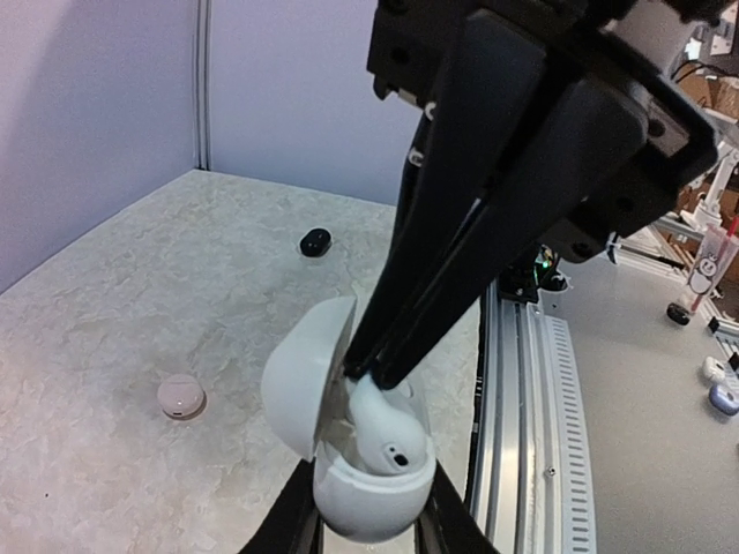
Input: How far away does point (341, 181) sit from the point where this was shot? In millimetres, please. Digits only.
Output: 897
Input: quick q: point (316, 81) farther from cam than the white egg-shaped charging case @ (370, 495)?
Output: yes
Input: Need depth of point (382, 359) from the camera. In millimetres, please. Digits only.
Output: 73
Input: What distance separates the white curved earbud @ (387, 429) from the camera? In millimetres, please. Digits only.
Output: 68
